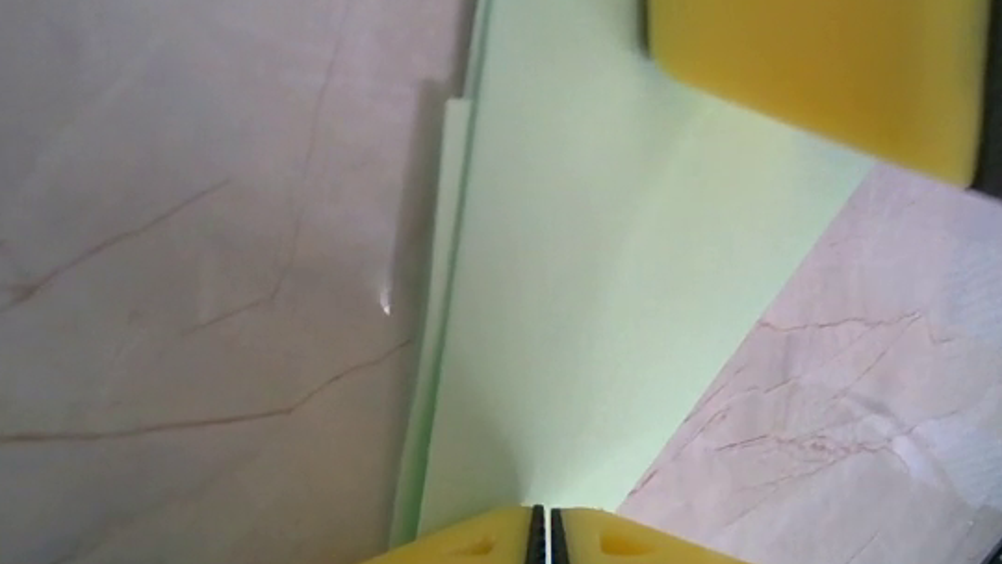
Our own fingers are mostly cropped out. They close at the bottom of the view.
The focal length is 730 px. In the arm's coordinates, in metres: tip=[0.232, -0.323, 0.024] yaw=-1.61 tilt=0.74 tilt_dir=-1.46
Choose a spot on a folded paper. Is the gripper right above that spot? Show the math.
Folded paper: pixel (590, 247)
Spot straight below the gripper: (508, 514)
Error right in the picture ≈ 0.014 m
Error up in the picture ≈ 0.035 m
Picture right, in the arm's axes = (cos(yaw), sin(yaw)) = (cos(-1.61), sin(-1.61)) = (-0.039, -0.999)
Picture up, in the arm's axes = (-sin(yaw), cos(yaw)) = (0.999, -0.039)
Move = error right × picture right + error up × picture up = 0.014 × (-0.039, -0.999) + 0.035 × (0.999, -0.039) = (0.034, -0.015) m
Target = tip + move = (0.232, -0.323) + (0.034, -0.015) = (0.266, -0.338) m
Distance to move = √(0.034² + (-0.015)²) = 0.037 m
Lined up (within 0.02 m)? 0.037 ≥ 0.02, so no
